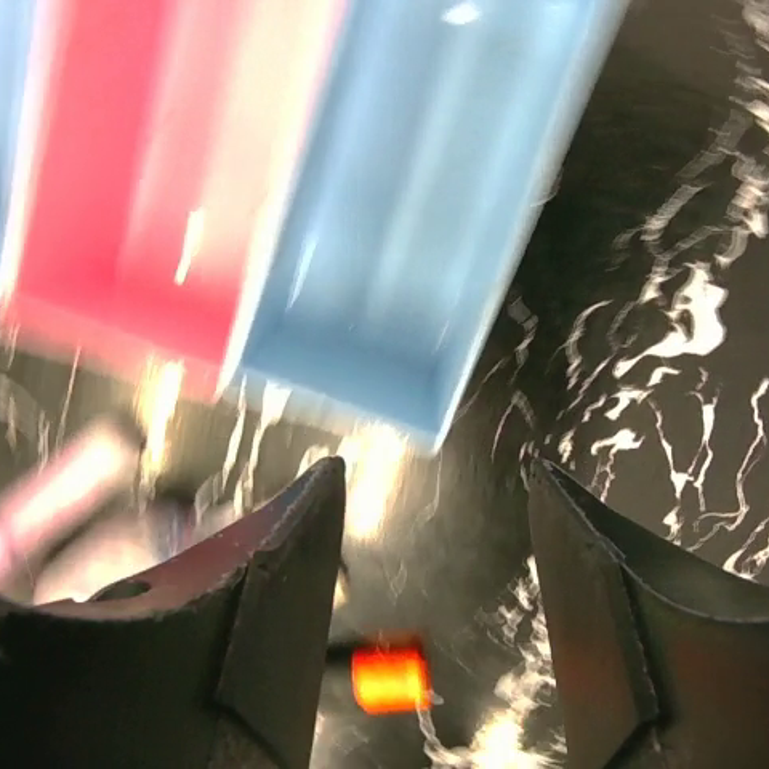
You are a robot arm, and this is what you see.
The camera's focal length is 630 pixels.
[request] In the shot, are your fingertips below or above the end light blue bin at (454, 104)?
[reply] Below.
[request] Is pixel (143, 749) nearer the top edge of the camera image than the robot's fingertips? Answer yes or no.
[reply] No.
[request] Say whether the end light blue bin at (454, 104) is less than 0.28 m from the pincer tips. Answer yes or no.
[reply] Yes.
